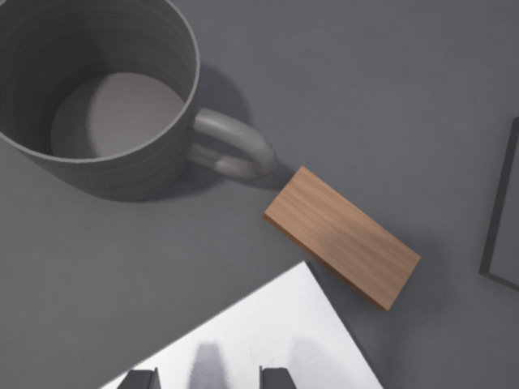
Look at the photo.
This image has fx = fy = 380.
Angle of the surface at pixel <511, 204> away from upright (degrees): 90
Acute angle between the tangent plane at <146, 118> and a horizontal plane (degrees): 0
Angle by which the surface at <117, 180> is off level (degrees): 87
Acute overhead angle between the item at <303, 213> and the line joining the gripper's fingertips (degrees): 39
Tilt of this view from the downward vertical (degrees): 18
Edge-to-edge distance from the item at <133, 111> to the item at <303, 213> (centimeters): 1.7
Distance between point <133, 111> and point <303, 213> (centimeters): 10.1
